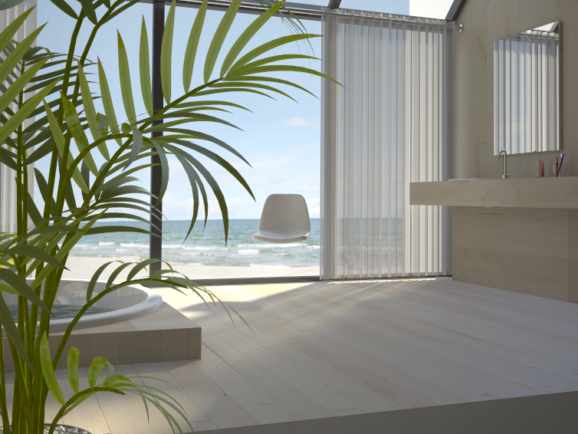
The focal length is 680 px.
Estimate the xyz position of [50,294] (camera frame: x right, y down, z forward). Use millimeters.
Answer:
(-354, 115, 997)

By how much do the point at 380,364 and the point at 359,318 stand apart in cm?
101

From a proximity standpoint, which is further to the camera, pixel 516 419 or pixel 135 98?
pixel 135 98

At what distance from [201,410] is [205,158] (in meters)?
13.4

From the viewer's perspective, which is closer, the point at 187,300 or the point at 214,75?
the point at 187,300

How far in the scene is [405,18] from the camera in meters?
5.39

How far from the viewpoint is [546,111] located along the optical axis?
15.5 feet

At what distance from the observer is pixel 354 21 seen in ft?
17.3

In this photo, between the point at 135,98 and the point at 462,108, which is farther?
the point at 135,98

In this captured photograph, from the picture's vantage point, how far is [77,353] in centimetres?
91

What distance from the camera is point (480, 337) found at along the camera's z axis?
324cm

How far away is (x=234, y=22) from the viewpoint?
15255 millimetres

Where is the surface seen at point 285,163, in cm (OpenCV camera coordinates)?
(-8, -122, 1552)

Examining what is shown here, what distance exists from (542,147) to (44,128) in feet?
13.3

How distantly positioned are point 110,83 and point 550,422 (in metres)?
13.7

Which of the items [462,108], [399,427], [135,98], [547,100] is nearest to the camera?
[399,427]

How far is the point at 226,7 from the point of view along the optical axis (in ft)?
16.2

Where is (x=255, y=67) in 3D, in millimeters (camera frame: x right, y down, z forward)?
(-52, -233, 1045)

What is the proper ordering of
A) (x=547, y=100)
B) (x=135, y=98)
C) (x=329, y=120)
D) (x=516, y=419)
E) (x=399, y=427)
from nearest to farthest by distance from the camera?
(x=399, y=427) → (x=516, y=419) → (x=547, y=100) → (x=329, y=120) → (x=135, y=98)

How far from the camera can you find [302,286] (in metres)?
5.00

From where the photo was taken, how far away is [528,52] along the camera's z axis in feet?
16.0

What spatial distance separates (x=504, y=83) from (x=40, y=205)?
11.4 m

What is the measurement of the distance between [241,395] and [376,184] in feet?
11.0
